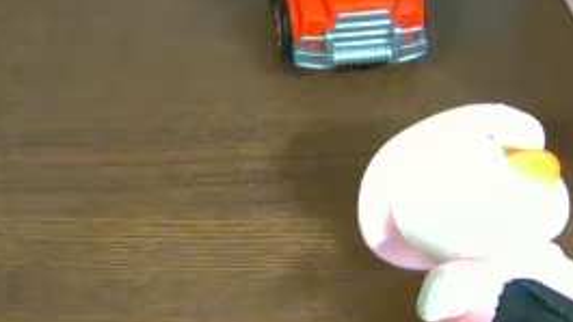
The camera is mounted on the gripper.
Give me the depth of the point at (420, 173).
~23.7 cm
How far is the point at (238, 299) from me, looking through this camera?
~25.3 cm
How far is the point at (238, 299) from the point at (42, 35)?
~17.8 cm
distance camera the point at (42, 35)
~34.2 cm
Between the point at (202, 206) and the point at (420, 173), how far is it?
~8.7 cm
